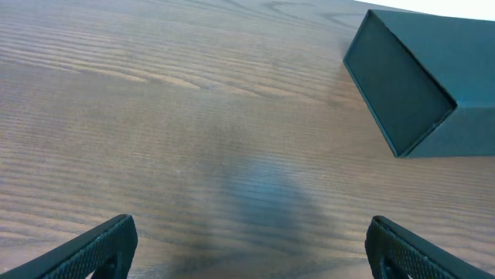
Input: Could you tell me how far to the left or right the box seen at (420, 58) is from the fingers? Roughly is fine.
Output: right 17 cm
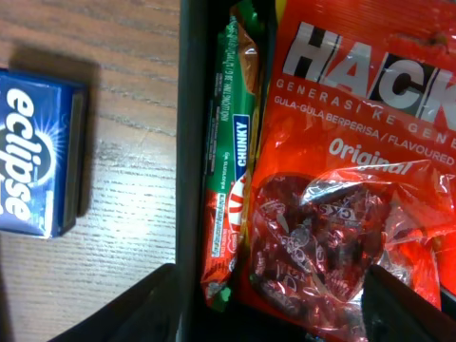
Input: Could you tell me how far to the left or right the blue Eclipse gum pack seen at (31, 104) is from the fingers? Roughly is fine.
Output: left 10 cm
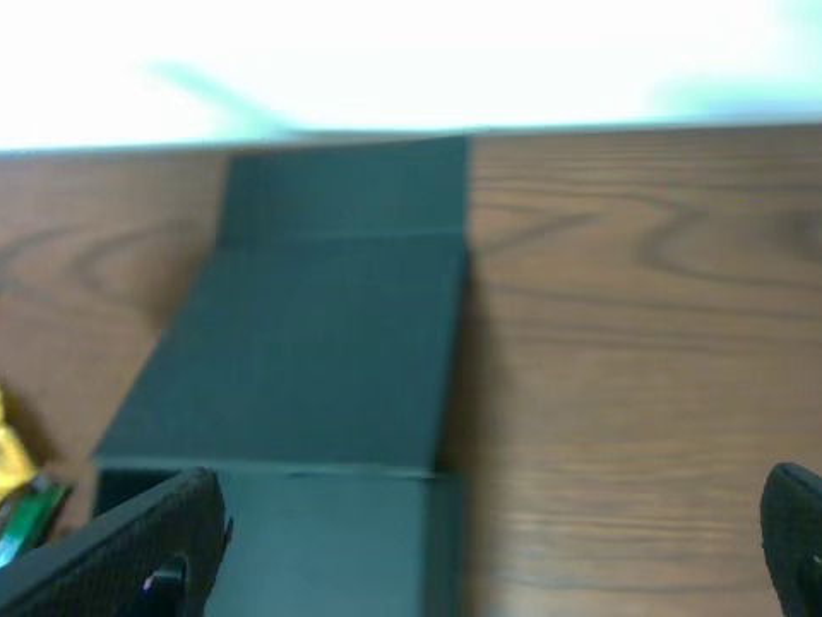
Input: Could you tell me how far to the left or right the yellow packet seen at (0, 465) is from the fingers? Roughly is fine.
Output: left 34 cm
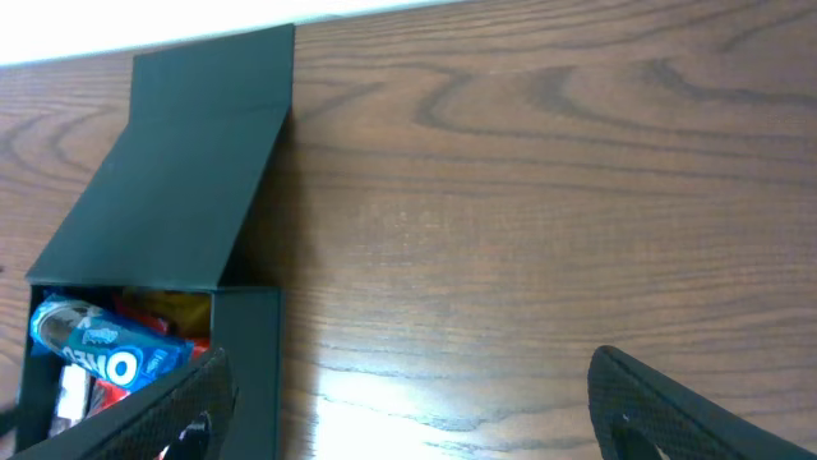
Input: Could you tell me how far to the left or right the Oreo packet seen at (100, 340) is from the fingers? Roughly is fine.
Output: left 22 cm
